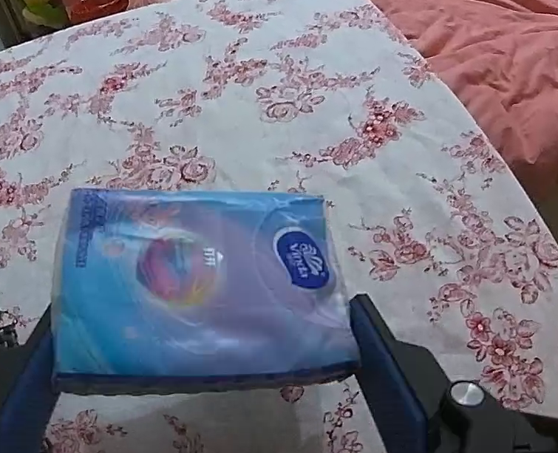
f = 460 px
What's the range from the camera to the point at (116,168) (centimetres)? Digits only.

22.1

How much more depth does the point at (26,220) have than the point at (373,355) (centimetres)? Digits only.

10.4

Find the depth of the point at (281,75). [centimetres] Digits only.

25.9

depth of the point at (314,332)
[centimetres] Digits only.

10.6

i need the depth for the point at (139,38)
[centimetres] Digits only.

32.0

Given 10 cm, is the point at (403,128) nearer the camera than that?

no

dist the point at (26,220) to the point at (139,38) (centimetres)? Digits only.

18.7

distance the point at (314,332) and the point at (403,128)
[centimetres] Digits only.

14.5

